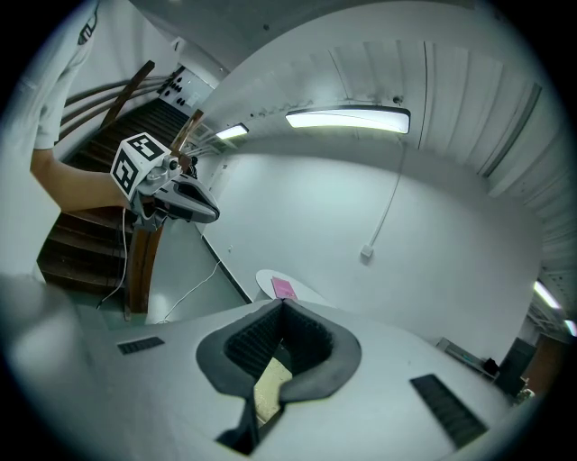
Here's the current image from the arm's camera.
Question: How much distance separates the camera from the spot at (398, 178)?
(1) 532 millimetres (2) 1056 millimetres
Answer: 2

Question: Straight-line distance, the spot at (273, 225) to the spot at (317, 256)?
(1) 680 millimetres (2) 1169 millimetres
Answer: 1

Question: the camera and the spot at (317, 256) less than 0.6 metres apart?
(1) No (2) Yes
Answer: 1

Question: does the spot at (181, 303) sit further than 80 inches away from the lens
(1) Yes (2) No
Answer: 2

